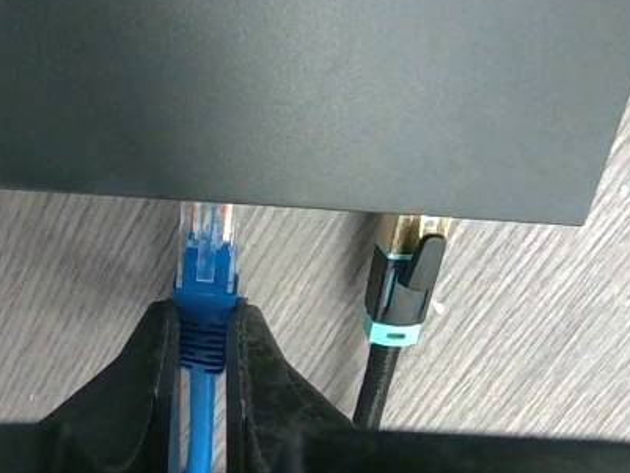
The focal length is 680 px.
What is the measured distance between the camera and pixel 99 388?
90 mm

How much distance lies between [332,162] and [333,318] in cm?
5.4

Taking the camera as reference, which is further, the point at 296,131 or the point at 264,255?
the point at 264,255

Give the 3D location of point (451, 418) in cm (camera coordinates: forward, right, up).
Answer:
(18.7, 3.5, -4.8)

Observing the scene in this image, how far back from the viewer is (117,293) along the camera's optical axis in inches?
5.87

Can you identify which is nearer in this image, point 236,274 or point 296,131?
point 296,131

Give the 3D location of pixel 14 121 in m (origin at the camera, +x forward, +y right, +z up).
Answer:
(0.104, -0.049, 0.019)

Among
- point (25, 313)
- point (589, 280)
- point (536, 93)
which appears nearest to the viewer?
point (536, 93)

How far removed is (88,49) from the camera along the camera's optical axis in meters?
0.10

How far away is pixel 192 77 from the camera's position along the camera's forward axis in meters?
0.11

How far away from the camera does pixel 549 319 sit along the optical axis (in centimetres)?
18.0

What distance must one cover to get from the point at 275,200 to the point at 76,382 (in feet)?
0.24

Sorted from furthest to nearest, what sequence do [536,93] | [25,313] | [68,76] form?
[25,313]
[536,93]
[68,76]

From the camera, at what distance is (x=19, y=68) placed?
101mm

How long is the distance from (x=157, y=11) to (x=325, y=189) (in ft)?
0.14

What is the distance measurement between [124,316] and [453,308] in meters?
0.08

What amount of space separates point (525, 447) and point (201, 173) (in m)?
0.09

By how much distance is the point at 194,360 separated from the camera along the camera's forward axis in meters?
0.14

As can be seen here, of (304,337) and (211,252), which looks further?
(304,337)

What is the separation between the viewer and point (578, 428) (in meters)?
0.20

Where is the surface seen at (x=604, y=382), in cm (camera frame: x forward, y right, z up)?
(19.3, 7.5, -3.9)

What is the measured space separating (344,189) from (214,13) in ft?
0.13

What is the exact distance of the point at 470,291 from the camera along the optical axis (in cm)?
17.1
